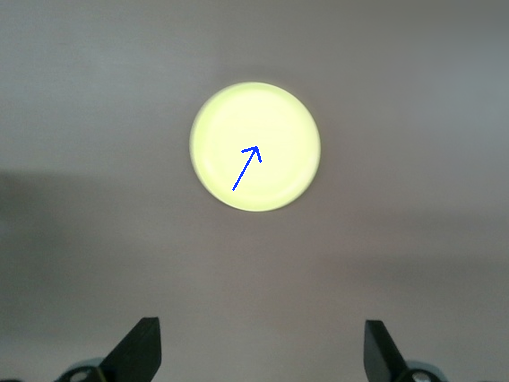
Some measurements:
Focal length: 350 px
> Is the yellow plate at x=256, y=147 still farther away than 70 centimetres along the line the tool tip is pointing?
no
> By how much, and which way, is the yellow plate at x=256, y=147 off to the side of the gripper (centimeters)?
3.5 centimetres left
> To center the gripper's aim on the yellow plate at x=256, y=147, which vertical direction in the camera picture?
up
